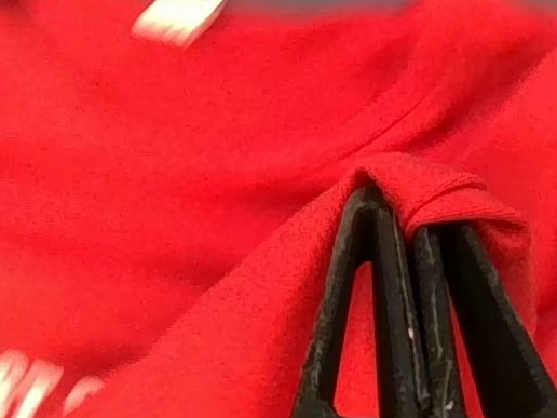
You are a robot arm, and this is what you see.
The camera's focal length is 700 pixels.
The tag at (181,11) and the spot at (454,73) sit about 10.4 centimetres from each other.
The estimated depth of the tag at (181,11) from the camera is 26.4 centimetres.
The spot at (31,336) lies at roughly 27.3 centimetres from the camera.
The estimated depth of the spot at (209,148) from the camera is 26.5 centimetres.
From the lens, the spot at (14,240) is about 28.2 centimetres away.
Of the spot at (250,336) and the spot at (146,127), the one farther from the camera is the spot at (146,127).
